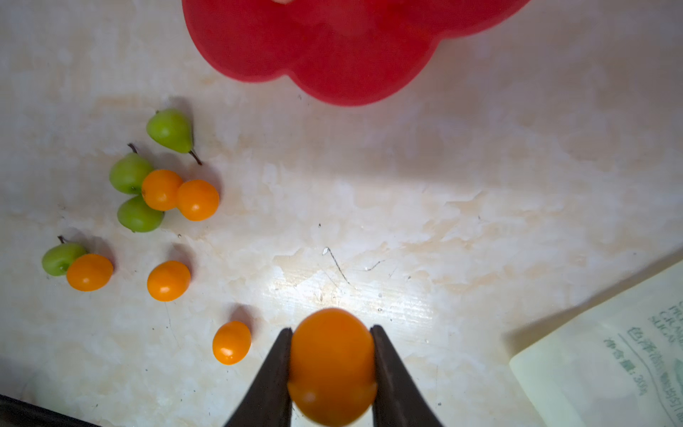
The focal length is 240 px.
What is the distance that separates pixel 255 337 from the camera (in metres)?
0.228

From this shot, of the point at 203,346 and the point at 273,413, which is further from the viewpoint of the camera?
the point at 203,346

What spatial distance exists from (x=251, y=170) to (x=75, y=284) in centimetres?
19.4

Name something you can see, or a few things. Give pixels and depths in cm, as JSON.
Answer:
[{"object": "orange", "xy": [331, 369], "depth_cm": 7.5}, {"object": "bowl", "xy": [333, 67], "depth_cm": 15.4}]

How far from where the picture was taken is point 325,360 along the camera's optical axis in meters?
0.077

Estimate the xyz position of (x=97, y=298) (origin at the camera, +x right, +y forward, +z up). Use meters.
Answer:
(-0.254, 0.259, -0.097)

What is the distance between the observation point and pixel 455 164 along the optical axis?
17.9 cm

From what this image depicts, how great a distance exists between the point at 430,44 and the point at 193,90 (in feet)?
0.637

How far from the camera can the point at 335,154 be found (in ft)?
0.638

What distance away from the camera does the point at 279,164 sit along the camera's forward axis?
8.04 inches

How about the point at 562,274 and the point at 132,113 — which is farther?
the point at 132,113

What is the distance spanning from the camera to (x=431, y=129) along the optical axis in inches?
7.07

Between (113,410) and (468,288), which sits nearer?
(468,288)

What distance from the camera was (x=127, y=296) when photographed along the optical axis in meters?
0.251

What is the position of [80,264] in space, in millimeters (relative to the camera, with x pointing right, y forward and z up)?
(-236, 224, -54)

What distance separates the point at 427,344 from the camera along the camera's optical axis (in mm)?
198

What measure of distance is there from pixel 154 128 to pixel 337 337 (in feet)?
0.673

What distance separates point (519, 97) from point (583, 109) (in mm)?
41
